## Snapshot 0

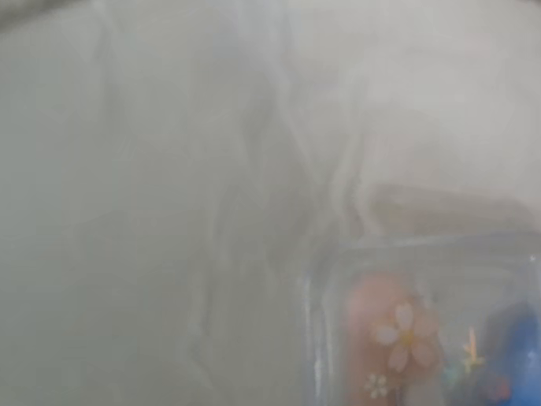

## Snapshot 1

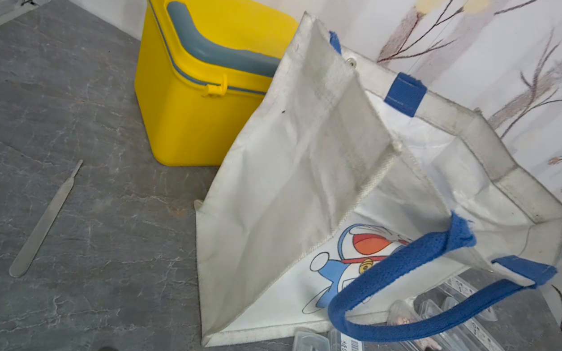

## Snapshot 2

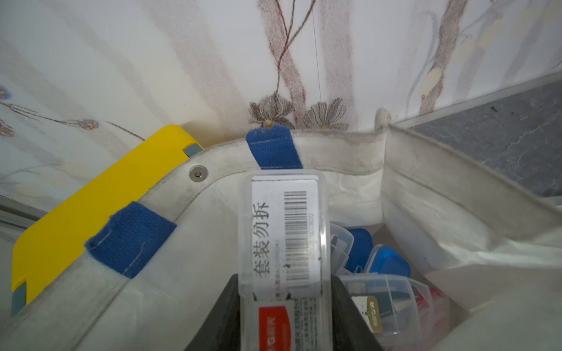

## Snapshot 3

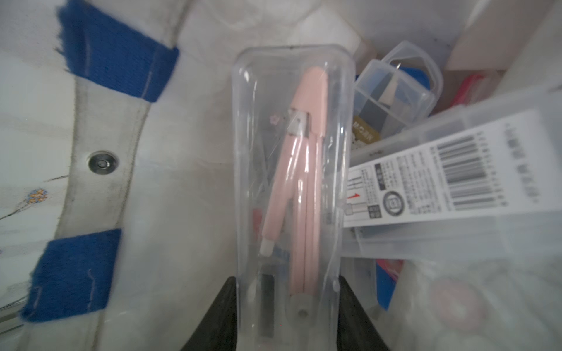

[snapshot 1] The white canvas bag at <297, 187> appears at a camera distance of 8.3 in.
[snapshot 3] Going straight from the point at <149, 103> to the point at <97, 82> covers 0.9 in.
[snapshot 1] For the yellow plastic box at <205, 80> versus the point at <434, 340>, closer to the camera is the yellow plastic box at <205, 80>.
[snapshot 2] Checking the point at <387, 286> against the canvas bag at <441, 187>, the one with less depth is the canvas bag at <441, 187>.
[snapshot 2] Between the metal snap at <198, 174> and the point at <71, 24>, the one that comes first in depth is the metal snap at <198, 174>.
